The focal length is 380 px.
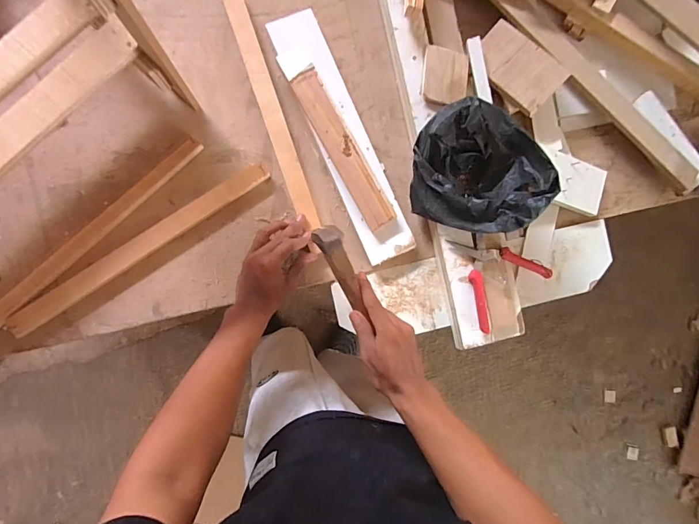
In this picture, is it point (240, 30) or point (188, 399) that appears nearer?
point (188, 399)

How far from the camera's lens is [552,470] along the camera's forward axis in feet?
4.624

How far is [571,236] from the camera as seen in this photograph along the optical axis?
0.669 m

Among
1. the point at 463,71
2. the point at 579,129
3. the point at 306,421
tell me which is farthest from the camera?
the point at 579,129

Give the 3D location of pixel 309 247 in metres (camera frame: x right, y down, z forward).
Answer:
(-0.062, -0.023, 0.596)

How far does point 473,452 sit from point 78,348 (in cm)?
127.6

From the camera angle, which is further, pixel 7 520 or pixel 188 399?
pixel 7 520

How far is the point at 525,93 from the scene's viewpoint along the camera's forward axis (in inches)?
24.27

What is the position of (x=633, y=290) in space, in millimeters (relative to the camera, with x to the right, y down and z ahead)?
(1087, 110, 1463)

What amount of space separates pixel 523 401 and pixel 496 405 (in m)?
0.104

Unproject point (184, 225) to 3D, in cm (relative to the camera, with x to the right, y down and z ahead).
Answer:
(-25.2, -5.5, 58.3)

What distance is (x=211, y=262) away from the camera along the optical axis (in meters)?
0.594

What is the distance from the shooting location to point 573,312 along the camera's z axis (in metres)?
1.450

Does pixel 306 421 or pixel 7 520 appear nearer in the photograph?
pixel 306 421

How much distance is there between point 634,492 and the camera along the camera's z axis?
1.472 metres

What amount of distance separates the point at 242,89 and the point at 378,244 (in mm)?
329

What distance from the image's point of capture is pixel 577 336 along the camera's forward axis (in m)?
1.459

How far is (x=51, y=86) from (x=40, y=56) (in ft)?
0.138

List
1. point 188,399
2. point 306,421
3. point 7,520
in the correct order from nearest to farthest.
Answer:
point 188,399
point 306,421
point 7,520

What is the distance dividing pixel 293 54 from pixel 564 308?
133.3 cm

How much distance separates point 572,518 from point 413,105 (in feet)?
5.366

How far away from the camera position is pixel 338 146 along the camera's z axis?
59.3 cm

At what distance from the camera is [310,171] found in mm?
620
